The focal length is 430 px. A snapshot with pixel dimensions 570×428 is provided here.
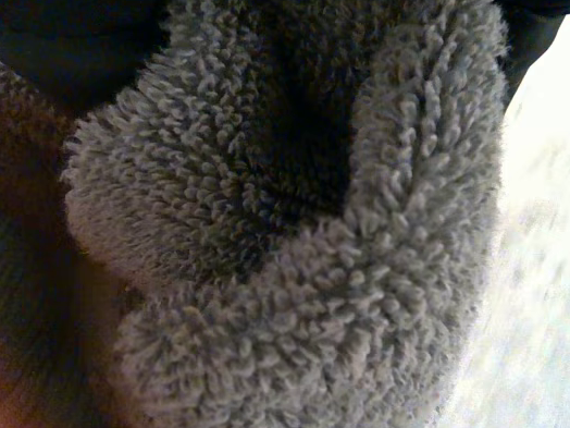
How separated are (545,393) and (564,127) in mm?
341

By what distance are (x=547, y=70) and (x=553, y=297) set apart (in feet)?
1.052

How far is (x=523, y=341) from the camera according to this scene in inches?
18.33

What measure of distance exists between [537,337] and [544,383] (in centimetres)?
5.0

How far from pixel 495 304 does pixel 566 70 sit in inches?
14.12

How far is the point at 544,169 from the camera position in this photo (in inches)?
21.16

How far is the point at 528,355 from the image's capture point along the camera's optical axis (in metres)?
0.460

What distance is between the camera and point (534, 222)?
20.20 inches

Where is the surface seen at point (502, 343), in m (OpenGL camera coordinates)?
(0.242, -0.144, -0.464)

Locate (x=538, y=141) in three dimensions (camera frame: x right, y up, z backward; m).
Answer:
(0.332, 0.095, -0.551)

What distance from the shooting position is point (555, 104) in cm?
57.1

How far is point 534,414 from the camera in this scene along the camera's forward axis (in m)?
0.440

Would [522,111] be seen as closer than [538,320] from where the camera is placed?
No

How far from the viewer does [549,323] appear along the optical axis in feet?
1.553

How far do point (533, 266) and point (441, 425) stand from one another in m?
0.215

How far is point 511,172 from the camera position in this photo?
1.751ft

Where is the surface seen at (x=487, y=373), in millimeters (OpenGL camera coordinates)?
(221, -173, -453)

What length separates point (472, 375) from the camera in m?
0.451

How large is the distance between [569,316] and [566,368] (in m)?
0.059
